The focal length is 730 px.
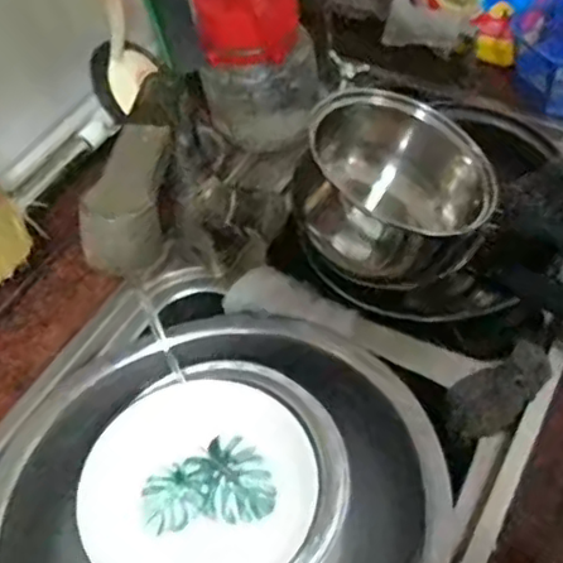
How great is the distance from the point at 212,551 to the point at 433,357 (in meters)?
0.238

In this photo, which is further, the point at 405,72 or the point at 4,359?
the point at 405,72

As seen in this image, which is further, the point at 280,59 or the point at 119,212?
the point at 280,59

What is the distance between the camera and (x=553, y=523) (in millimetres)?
508

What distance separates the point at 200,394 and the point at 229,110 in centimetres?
29.8

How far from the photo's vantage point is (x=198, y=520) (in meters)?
0.579

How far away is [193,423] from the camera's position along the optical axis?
2.035 ft

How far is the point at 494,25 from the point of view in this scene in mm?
797

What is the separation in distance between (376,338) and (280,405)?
0.103 m

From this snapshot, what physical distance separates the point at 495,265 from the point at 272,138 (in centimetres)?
28.4

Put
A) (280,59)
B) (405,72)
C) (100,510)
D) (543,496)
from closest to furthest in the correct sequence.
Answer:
1. (543,496)
2. (100,510)
3. (280,59)
4. (405,72)

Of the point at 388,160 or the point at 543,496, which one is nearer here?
the point at 543,496

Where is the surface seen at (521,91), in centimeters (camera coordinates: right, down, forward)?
(26.8, -21.1, 78.4)

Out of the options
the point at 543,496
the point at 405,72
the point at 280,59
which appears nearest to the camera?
the point at 543,496

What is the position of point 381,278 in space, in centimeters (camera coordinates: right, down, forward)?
(9.2, -0.3, 65.2)

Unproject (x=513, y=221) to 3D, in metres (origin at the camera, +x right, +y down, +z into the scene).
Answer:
(0.209, -0.054, 0.636)

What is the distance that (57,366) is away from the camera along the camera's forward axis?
0.662 m

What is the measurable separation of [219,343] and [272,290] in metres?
0.072

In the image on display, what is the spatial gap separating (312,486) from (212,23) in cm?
42.8

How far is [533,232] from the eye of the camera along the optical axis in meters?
0.632

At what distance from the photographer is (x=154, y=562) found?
1.821ft

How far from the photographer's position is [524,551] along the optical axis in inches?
19.37

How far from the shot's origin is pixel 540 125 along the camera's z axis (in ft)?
2.552
